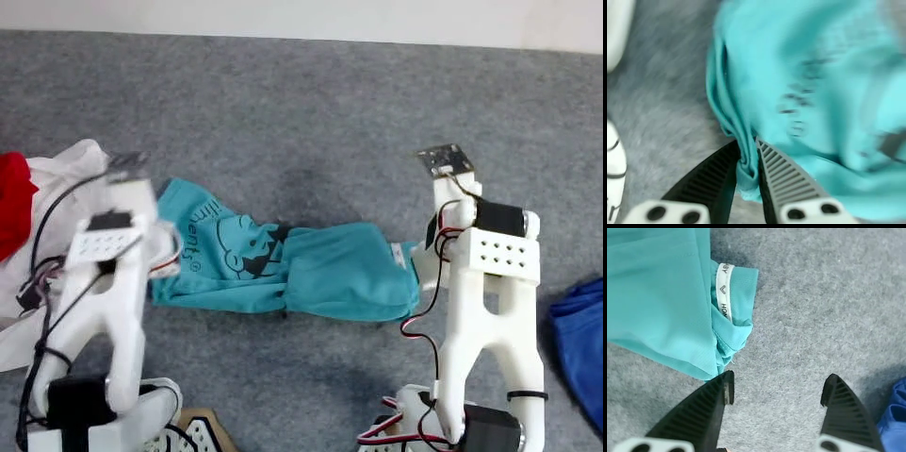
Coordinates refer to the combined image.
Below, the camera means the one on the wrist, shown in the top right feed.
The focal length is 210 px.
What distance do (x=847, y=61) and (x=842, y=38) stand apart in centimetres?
1.3

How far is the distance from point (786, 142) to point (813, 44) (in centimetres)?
6.1

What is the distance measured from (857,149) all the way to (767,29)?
0.089 metres

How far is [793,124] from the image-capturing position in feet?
0.436

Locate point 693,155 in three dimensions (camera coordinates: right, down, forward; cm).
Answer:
(-4.3, 3.3, 15.4)

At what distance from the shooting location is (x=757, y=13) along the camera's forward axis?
4.52 inches

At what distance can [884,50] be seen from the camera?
0.121 metres

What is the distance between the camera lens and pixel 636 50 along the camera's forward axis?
0.423 feet

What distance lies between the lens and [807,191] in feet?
0.273

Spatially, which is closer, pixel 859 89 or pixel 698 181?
pixel 698 181

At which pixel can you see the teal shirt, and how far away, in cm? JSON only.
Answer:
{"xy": [803, 83], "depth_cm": 12.8}

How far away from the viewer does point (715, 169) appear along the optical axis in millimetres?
99

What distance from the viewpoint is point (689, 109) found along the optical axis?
143mm

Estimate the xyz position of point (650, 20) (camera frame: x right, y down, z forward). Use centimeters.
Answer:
(-5.9, -5.2, 12.4)

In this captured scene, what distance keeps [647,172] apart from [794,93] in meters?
0.120

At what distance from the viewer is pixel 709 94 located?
0.419 feet

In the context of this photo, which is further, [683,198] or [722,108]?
[722,108]
